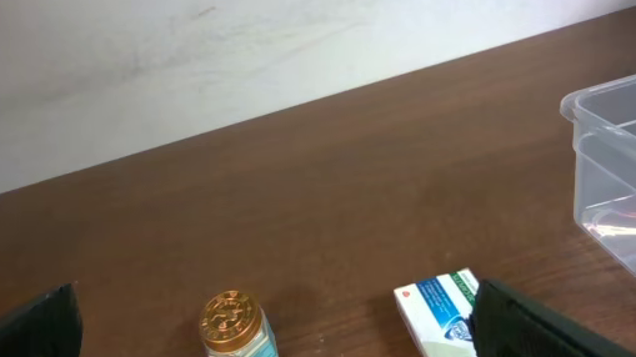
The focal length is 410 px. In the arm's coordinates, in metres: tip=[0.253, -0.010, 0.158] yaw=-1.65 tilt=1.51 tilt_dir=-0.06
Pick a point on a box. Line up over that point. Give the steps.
Box: at (435, 301)
Spot straight below the gripper: below the image
Error right in the image: about 0.061 m
Error up in the image: about 0.105 m
Image right, in the arm's axes = (cos(yaw), sin(yaw)) = (cos(-1.65), sin(-1.65)) = (-0.079, -0.997)
Image up, in the arm's axes = (-sin(yaw), cos(yaw)) = (0.997, -0.079)
Move = error right * image right + error up * image up = 0.061 * (-0.079, -0.997) + 0.105 * (0.997, -0.079) = (0.100, -0.069) m
Target = tip + move = (0.253, -0.010) + (0.100, -0.069) = (0.353, -0.079) m
Distance to move = sqrt(0.100^2 + (-0.069)^2) = 0.121 m
Lined up to begin with (within 0.02 m)? 0.121 >= 0.02, so no
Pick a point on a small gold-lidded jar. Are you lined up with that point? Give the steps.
Small gold-lidded jar: at (238, 338)
Spot straight below the gripper: below the image
Error right in the image: about -0.056 m
Error up in the image: about 0.086 m
Image right, in the arm's axes = (cos(yaw), sin(yaw)) = (cos(-1.65), sin(-1.65)) = (-0.079, -0.997)
Image up, in the arm's axes = (-sin(yaw), cos(yaw)) = (0.997, -0.079)
Move = error right * image right + error up * image up = -0.056 * (-0.079, -0.997) + 0.086 * (0.997, -0.079) = (0.090, 0.049) m
Target = tip + move = (0.253, -0.010) + (0.090, 0.049) = (0.343, 0.039) m
Distance to move = sqrt(0.090^2 + 0.049^2) = 0.102 m
Lined up (within 0.02 m)? 0.102 >= 0.02, so no
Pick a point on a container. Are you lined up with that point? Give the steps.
Container: at (621, 112)
Spot straight below the gripper: below the image
Error right in the image: about 0.212 m
Error up in the image: about 0.183 m
Image right, in the arm's axes = (cos(yaw), sin(yaw)) = (cos(-1.65), sin(-1.65)) = (-0.079, -0.997)
Image up, in the arm's axes = (-sin(yaw), cos(yaw)) = (0.997, -0.079)
Move = error right * image right + error up * image up = 0.212 * (-0.079, -0.997) + 0.183 * (0.997, -0.079) = (0.166, -0.226) m
Target = tip + move = (0.253, -0.010) + (0.166, -0.226) = (0.419, -0.236) m
Distance to move = sqrt(0.166^2 + (-0.226)^2) = 0.280 m
Lined up (within 0.02 m)? 0.280 >= 0.02, so no
